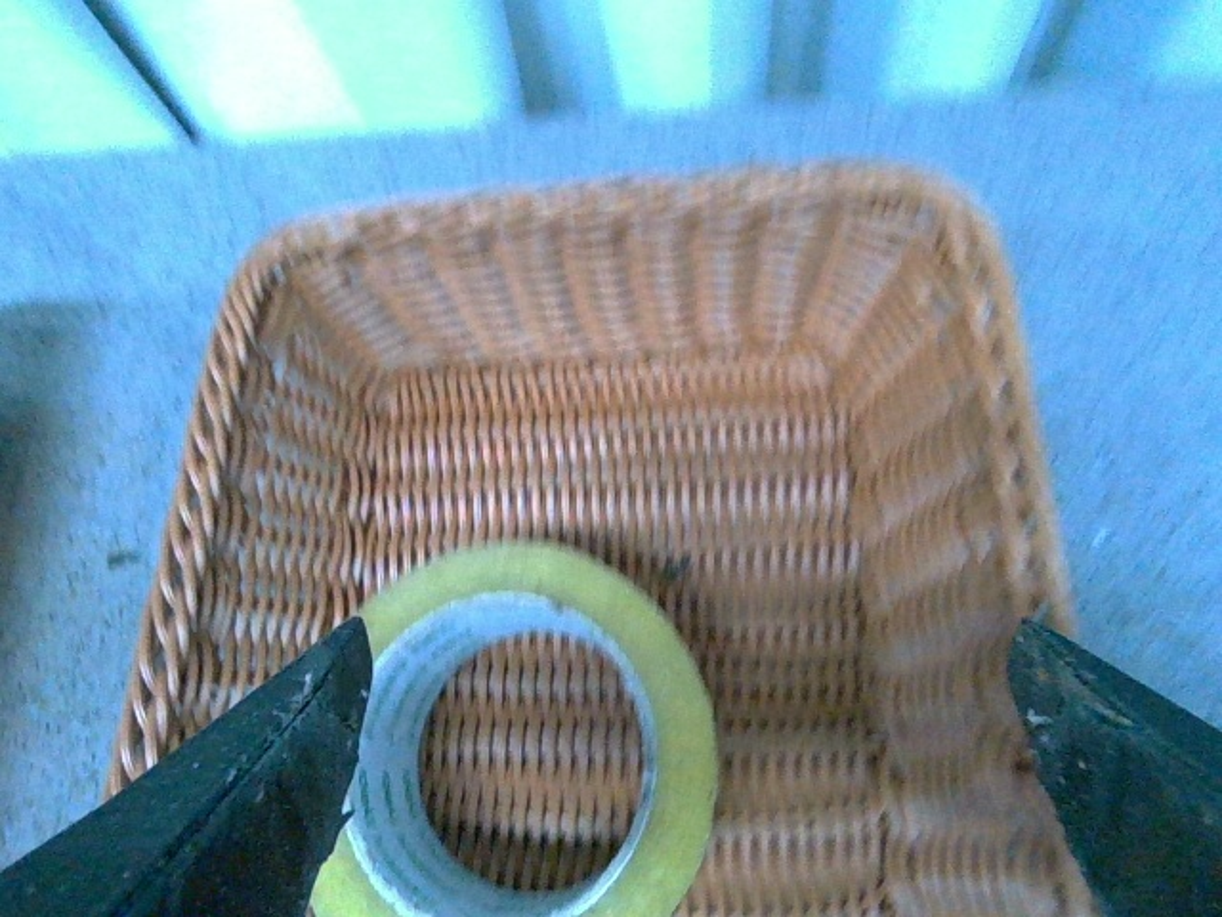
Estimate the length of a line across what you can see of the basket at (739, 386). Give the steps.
Real span ≈ 24.1 cm
Edge pixels: (165, 540), (1054, 540)
Span in the image = 1054 - 165 = 889 px
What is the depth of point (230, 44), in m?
0.332
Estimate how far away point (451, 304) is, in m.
0.272
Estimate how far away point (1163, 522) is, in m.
0.251
